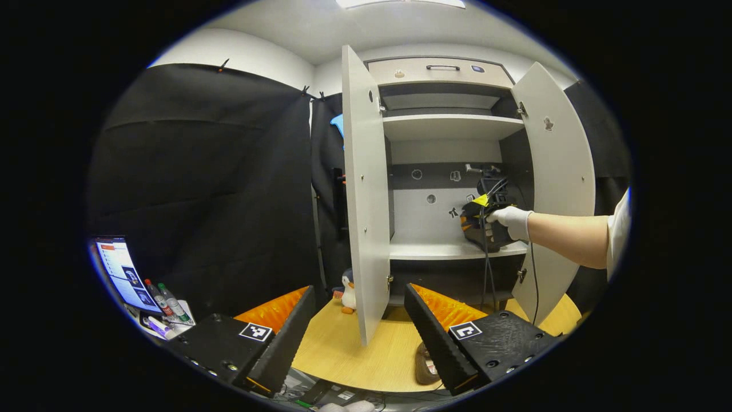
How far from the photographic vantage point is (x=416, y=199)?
2.410ft

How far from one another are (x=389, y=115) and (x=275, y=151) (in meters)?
0.572

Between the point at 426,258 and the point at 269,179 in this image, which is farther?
the point at 269,179

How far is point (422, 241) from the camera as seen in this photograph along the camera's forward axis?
62.8 centimetres

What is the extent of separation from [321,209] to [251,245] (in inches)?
18.62

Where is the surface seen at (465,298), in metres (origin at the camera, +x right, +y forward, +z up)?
(0.321, 0.460, -0.330)

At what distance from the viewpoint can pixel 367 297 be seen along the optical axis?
31.3 cm

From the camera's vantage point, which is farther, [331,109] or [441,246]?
[331,109]

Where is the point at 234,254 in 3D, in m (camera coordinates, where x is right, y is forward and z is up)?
(-0.569, 0.619, -0.229)

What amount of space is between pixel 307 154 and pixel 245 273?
792 mm

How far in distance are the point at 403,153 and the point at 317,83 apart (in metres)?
1.292

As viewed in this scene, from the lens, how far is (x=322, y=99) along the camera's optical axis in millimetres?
985

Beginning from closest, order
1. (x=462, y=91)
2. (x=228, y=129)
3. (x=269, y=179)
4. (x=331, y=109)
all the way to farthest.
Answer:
(x=462, y=91)
(x=228, y=129)
(x=269, y=179)
(x=331, y=109)

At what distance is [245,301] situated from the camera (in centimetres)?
62.8

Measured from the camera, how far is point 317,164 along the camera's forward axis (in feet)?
3.310

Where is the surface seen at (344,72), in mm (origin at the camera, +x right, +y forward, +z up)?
(-38, 240, 274)

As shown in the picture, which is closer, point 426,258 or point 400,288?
point 426,258

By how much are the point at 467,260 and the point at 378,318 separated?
0.512 metres

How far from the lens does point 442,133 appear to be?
578 millimetres

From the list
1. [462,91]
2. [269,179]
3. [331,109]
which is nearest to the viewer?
[462,91]

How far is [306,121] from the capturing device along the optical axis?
93.6cm

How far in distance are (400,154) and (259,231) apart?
73.7 cm

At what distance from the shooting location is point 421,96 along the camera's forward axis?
52.0 centimetres
